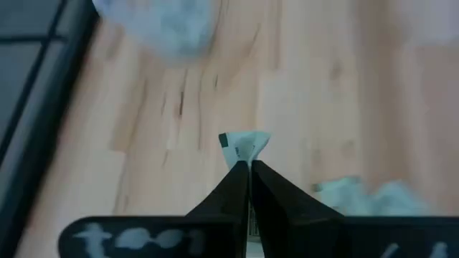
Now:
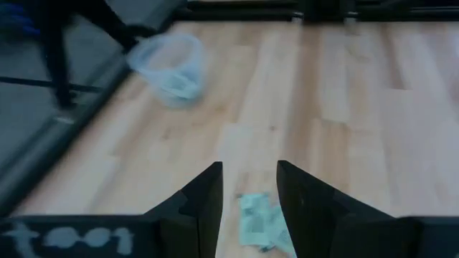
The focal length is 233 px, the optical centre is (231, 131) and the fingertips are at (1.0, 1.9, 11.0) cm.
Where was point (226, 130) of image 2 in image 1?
[266, 83]
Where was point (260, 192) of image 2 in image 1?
[344, 178]
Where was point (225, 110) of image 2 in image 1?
[255, 51]
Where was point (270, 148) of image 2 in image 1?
[340, 105]
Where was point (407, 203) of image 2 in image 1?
out of view
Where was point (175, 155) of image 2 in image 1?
[202, 137]
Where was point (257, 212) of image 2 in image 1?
[350, 206]
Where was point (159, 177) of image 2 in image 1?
[189, 174]
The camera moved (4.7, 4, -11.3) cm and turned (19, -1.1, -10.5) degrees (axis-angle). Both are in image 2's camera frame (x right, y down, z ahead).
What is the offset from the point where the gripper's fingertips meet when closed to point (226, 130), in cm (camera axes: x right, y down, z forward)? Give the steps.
In image 1: (266, 83)
Lens distortion: small
Without the rotation = (266, 83) rotated by (-19, 1.1, 10.5) degrees = (271, 168)
Shift in x = 271 - 226 = 45 px
Pixels from centre = 271 - 231 = 40 px
Depth = (focal length * move right - pixels from centre * move ahead) / shift = (233 * 4.7 - 40 * (-11.3)) / 45 = (1095.1 - (-452)) / 45 = 1547.1 / 45 = 34.4 cm
Right of the camera ≈ -0.6 cm
Down from the camera ≈ -0.3 cm
Offset = (right, down, depth) - fingertips = (-0.6, -0.3, 34.4) - (1.0, 1.9, 11.0) = (-1.6, -2.2, 23.4) cm
Is that point where the fingertips would close? no
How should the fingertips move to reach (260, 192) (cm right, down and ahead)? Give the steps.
In image 1: (344, 178)
Lens distortion: small
Without the rotation = (344, 178) rotated by (-19, 1.1, 10.5) degrees = (348, 294)
Shift in y = 294 - 192 = 102 px
Pixels from centre = 294 - 131 = 163 px
Depth = (focal length * move down - pixels from centre * move ahead) / shift = (233 * 4 - 163 * (-11.3)) / 102 = (932 - (-1841.9)) / 102 = 2773.9 / 102 = 27.2 cm
Right of the camera = (x - centre x) * depth / focal length = (260 - 231) * 27.2 / 233 = 3.4 cm
Down from the camera = (y - centre y) * depth / focal length = (192 - 131) * 27.2 / 233 = 7.1 cm
Offset = (right, down, depth) - fingertips = (3.4, 7.1, 27.2) - (1.0, 1.9, 11.0) = (2.4, 5.2, 16.2) cm
Is that point where the fingertips would close? no
